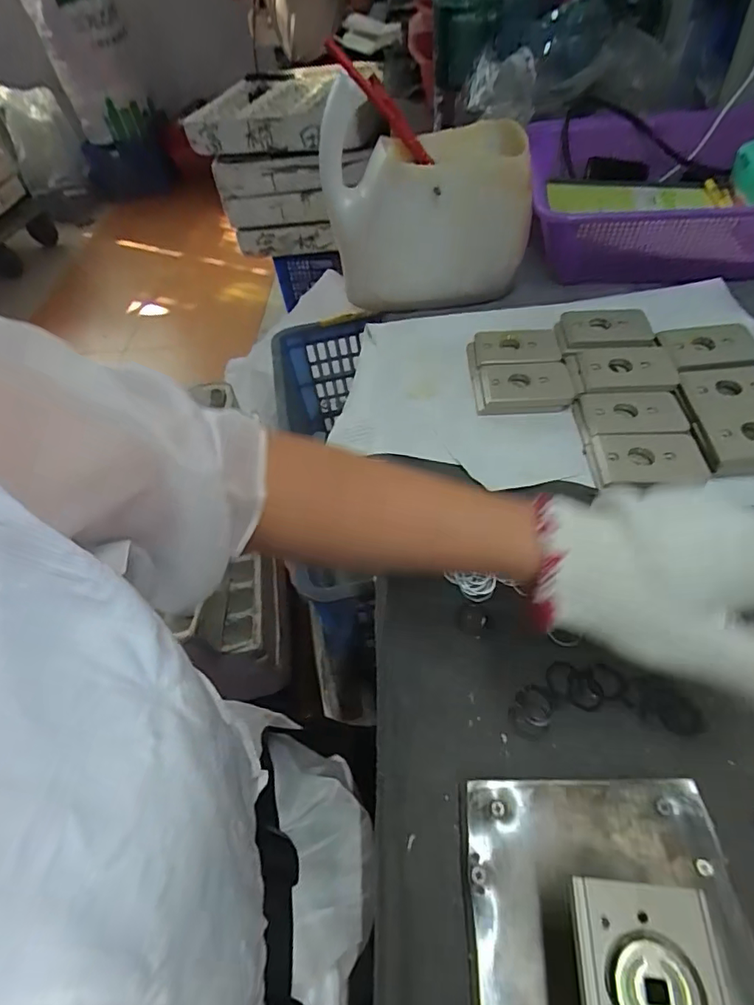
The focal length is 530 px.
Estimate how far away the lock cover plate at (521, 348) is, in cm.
50.4
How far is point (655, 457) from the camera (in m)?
0.406
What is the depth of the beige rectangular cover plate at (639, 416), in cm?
44.2
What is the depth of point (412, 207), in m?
0.485
